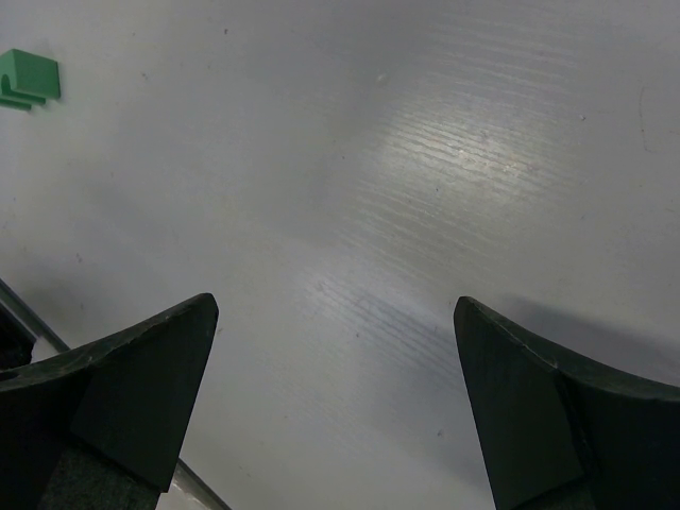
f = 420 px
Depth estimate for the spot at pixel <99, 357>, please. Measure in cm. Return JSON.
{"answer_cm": 8.7}
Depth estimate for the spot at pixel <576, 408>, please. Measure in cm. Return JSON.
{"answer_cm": 6.9}
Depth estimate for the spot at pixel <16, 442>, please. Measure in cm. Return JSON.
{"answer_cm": 6.2}
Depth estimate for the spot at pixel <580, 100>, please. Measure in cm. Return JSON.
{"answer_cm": 15.6}
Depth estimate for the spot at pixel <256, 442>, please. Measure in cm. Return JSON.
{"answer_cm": 25.4}
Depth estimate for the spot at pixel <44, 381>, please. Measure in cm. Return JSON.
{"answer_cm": 7.2}
